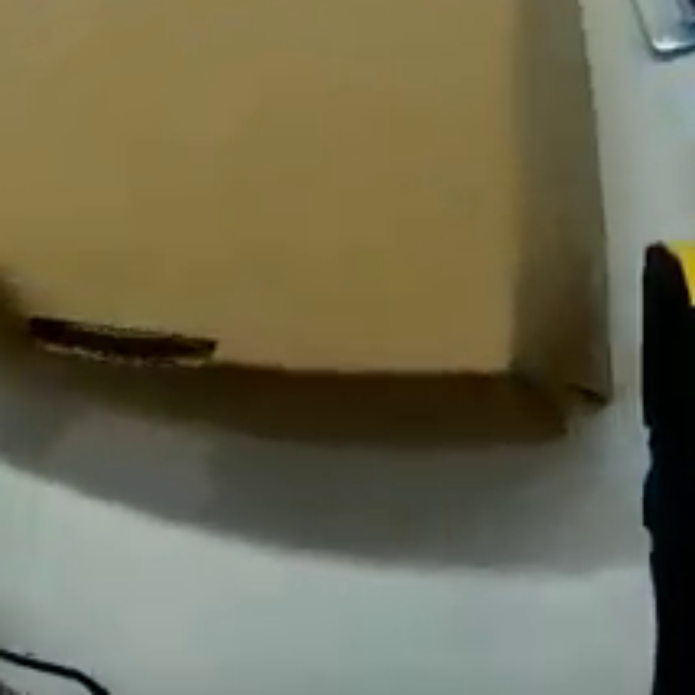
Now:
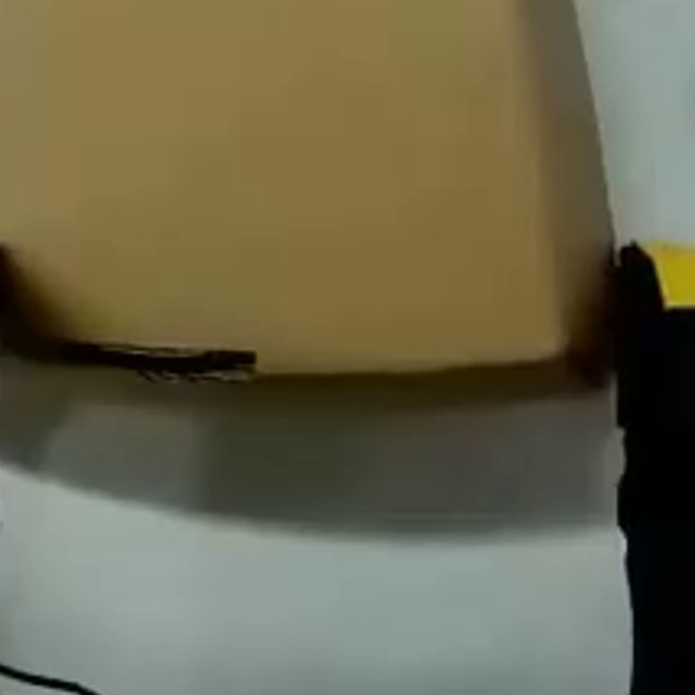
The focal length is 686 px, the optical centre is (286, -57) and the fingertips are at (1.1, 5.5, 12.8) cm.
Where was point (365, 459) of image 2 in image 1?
[356, 488]
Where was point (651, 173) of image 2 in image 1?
[645, 236]
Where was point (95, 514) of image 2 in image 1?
[98, 519]
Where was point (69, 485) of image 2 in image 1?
[73, 490]
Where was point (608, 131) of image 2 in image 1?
[610, 192]
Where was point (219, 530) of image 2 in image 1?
[218, 543]
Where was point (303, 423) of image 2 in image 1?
[299, 450]
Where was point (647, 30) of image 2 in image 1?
[656, 102]
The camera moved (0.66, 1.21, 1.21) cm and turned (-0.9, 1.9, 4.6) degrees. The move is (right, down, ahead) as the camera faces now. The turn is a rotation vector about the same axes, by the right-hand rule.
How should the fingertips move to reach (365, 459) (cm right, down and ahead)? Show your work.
In image 1: (356, 488)
Lens distortion: too large to triangulate
Estimated depth ≈ 13.7 cm
Right of the camera ≈ 2.0 cm
Down from the camera ≈ 13.1 cm
From the fingertips = (right, down, depth) - fingertips = (2.0, 13.1, 13.7) - (1.1, 5.5, 12.8) = (0.9, 7.6, 0.9) cm
Would closing now pinch that exact spot? no
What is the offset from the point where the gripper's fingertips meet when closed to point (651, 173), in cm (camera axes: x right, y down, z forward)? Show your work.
In image 1: (645, 236)
Lens distortion: too large to triangulate
Estimated depth ≈ 14.8 cm
Right of the camera ≈ 9.2 cm
Down from the camera ≈ 5.8 cm
From the fingertips = (right, down, depth) - fingertips = (9.2, 5.8, 14.8) - (1.1, 5.5, 12.8) = (8.1, 0.3, 2.0) cm
Would closing now pinch that exact spot? no
